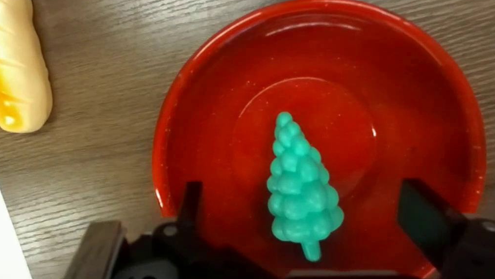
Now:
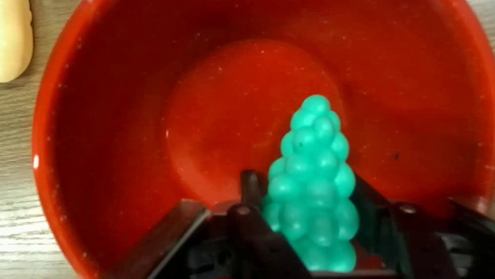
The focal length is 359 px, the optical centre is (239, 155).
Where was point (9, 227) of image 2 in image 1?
[49, 252]
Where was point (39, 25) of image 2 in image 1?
[56, 78]
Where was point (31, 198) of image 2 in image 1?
[67, 225]
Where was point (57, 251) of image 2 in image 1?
hidden
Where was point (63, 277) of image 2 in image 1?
out of view
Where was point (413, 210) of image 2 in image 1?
on the gripper
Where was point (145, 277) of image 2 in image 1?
on the gripper
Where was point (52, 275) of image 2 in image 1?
out of view
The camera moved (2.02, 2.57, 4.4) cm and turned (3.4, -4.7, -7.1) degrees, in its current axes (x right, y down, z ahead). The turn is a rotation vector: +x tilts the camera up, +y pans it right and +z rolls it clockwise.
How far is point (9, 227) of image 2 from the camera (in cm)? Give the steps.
In image 1: (49, 252)
Lens distortion: small
With the camera's turn undone = (49, 252) rotated by (-3.4, 4.7, 7.1) degrees = (71, 249)
Disparity in x = 71 - 9 = 62 px
Pixels from centre = 71 - 239 = -168 px
Depth = (focal length · move right - pixels from centre · move ahead) / disparity = (359 · 2.02 - (-168) · 4.4) / 62 = (725.18 - (-739.2)) / 62 = 1464.38 / 62 = 23.6 cm
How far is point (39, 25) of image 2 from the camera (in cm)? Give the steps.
In image 1: (56, 78)
Lens distortion: small
With the camera's turn undone = (56, 78) rotated by (-3.4, 4.7, 7.1) degrees = (103, 83)
Disparity in x = 103 - 39 = 64 px
Pixels from centre = 103 - 239 = -136 px
Depth = (focal length · move right - pixels from centre · move ahead) / disparity = (359 · 2.02 - (-136) · 4.4) / 64 = (725.18 - (-598.4)) / 64 = 1323.58 / 64 = 20.7 cm
